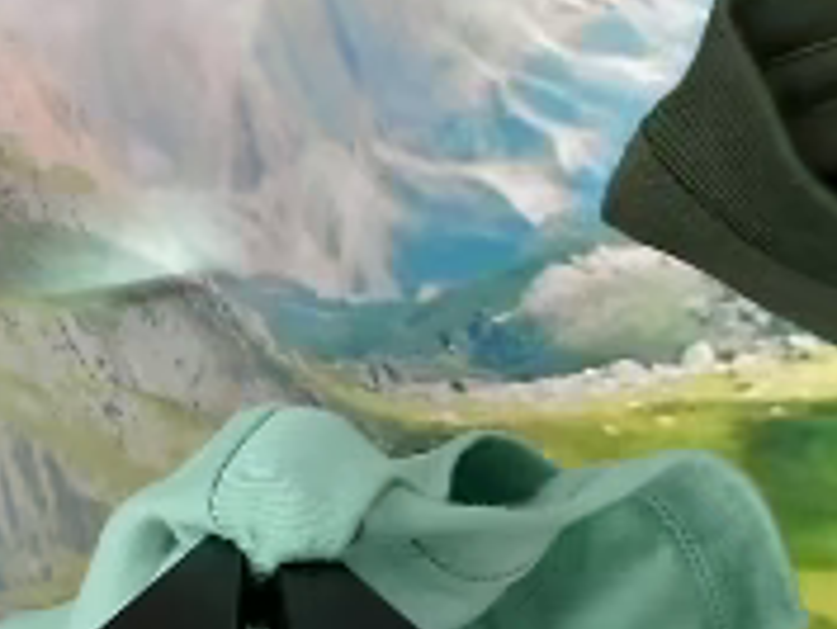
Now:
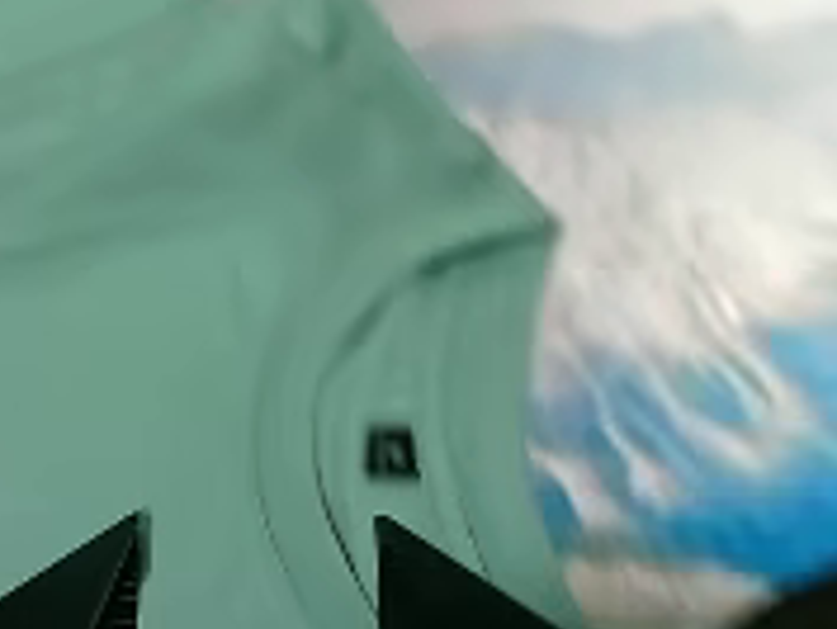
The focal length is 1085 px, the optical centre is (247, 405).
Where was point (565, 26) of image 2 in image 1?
out of view
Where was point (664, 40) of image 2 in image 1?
out of view
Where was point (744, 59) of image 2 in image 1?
out of view
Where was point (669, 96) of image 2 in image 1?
out of view
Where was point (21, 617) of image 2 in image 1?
on the gripper
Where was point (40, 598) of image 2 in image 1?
on the gripper
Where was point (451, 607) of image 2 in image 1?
on the gripper
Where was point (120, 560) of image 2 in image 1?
on the gripper
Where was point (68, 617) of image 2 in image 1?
on the gripper
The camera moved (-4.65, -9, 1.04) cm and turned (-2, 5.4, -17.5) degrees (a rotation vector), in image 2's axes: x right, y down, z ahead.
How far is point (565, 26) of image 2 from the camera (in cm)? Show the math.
Match in image 1: out of view, so can't triangulate
Depth ≈ 33.5 cm
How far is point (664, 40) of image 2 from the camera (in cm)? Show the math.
Match in image 1: out of view, so can't triangulate
Depth ≈ 31.5 cm
